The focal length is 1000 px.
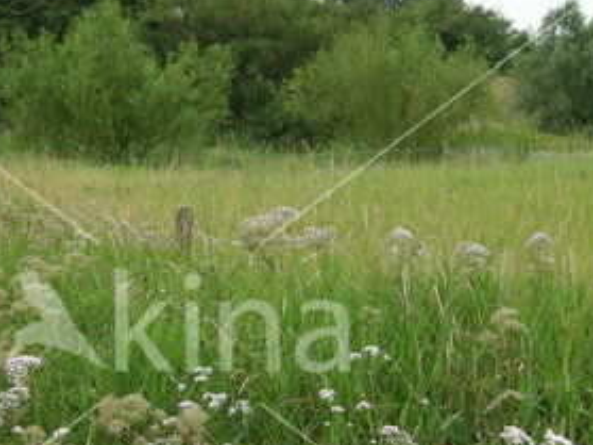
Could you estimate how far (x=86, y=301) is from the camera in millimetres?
5590

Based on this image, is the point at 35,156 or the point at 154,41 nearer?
the point at 35,156

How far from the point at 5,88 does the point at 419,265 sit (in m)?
15.1

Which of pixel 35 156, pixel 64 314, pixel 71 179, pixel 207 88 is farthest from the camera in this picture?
pixel 207 88

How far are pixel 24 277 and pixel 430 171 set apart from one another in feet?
33.1

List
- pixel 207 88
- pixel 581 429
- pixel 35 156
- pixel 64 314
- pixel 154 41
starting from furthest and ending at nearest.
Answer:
1. pixel 154 41
2. pixel 207 88
3. pixel 35 156
4. pixel 64 314
5. pixel 581 429

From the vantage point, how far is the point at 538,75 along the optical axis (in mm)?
29019

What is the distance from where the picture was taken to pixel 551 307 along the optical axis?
505 centimetres

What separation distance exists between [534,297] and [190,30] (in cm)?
2258

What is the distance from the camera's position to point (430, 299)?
5.06m

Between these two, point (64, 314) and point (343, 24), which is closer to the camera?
point (64, 314)

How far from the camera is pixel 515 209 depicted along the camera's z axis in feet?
31.7

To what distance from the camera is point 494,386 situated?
441 cm

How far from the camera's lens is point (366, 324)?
478 cm

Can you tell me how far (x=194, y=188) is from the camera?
10912mm

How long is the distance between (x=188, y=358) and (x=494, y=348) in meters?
1.38

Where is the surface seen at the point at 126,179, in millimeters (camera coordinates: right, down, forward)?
(-2004, -503, 11723)

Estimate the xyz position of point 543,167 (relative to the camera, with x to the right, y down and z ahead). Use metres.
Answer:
(3.47, -0.75, 14.86)

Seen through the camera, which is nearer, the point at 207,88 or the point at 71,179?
the point at 71,179

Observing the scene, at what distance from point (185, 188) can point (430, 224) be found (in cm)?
374

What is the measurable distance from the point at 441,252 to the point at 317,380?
195 centimetres

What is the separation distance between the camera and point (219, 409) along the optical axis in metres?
4.22

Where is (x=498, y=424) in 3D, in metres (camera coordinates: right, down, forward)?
(0.85, 0.86, 4.27)
